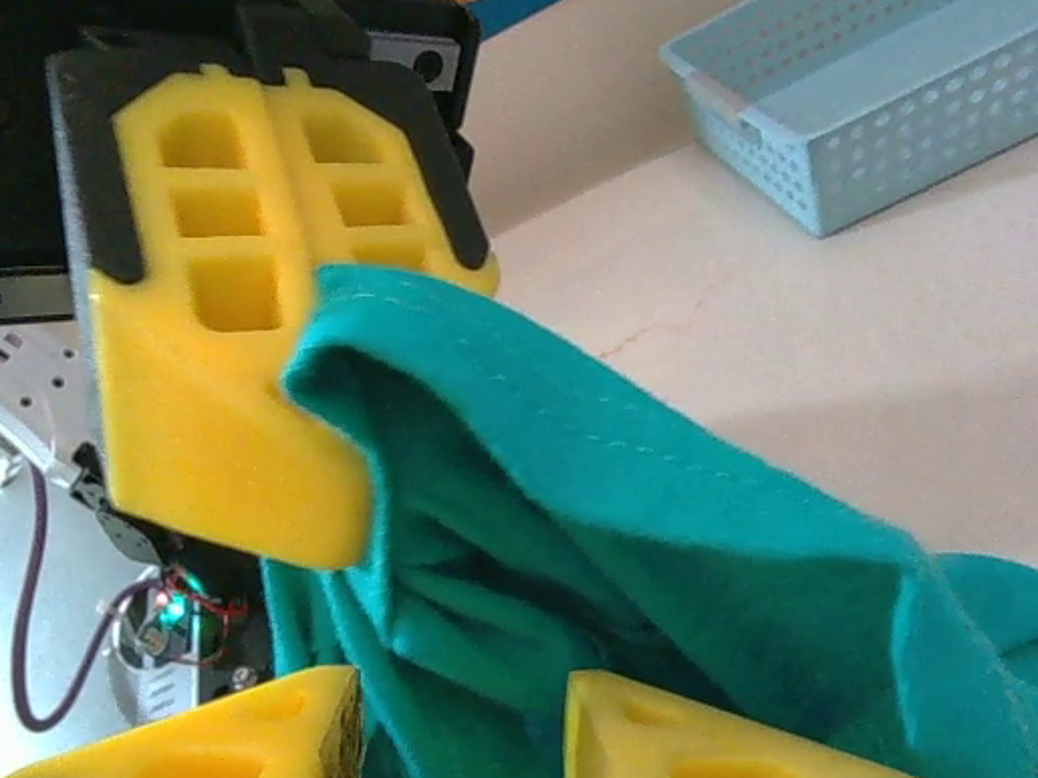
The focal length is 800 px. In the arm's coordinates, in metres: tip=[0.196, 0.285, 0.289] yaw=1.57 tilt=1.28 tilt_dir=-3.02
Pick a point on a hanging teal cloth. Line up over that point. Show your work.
Hanging teal cloth: pixel (660, 523)
Spot straight below the gripper: (469, 709)
Gap right in the picture ≈ 0.029 m
Gap up in the picture ≈ 0.003 m
Picture right, in the arm's axes = (cos(yaw), sin(yaw)) = (cos(1.57), sin(1.57)) = (0.001, 1.000)
Picture up, in the arm's axes = (-sin(yaw), cos(yaw)) = (-1.000, 0.001)
Move = gap right × picture right + gap up × picture up = 0.029 × (0.001, 1.000) + 0.003 × (-1.000, 0.001) = (-0.003, 0.029) m
New position = tip + move = (0.196, 0.285) + (-0.003, 0.029) = (0.193, 0.314) m
Length of the move = √((-0.003)² + 0.029²) = 0.029 m
Already lined up (within 0.02 m)? 0.029 ≥ 0.02, so no
